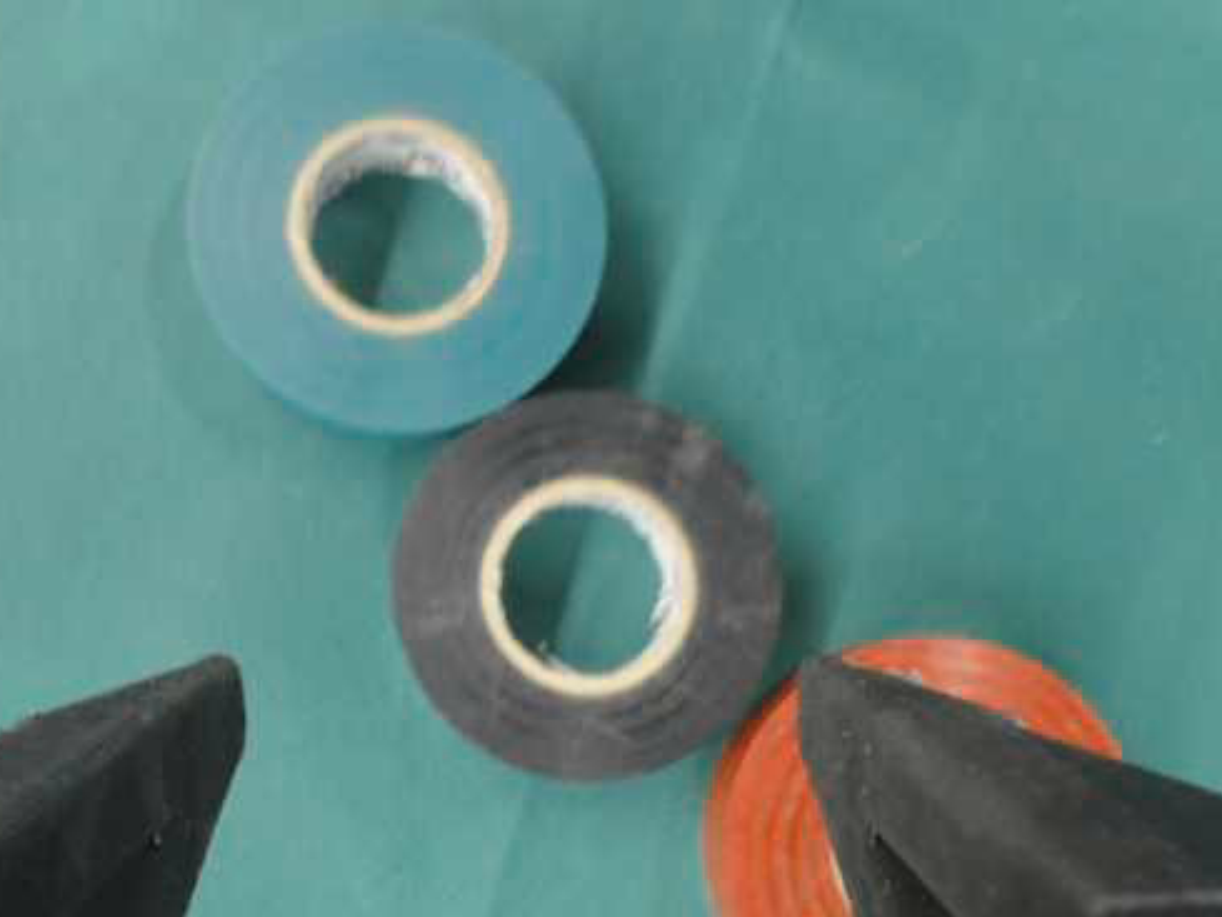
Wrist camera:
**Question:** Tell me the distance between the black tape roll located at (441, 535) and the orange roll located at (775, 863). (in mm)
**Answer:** 77 mm or so.

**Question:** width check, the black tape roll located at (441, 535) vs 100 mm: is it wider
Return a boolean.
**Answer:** false

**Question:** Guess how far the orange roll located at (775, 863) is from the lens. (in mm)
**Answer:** 268 mm.

